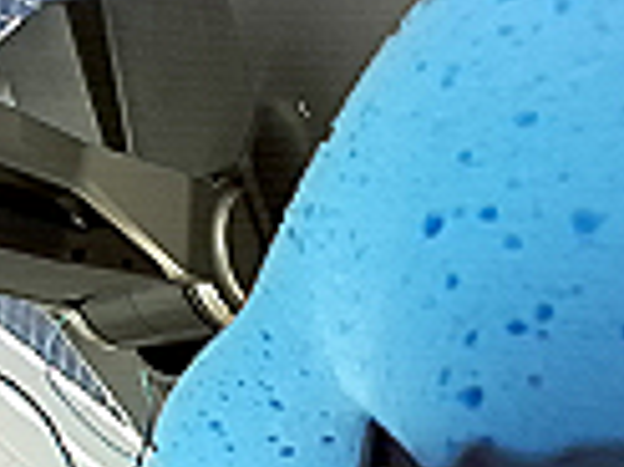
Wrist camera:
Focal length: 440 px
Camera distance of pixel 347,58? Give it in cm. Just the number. 34
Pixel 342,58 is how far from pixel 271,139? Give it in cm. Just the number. 9
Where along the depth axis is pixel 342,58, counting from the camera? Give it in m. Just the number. 0.34
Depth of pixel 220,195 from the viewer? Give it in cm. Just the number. 32
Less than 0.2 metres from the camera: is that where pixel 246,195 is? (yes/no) no
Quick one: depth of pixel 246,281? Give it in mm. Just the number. 318
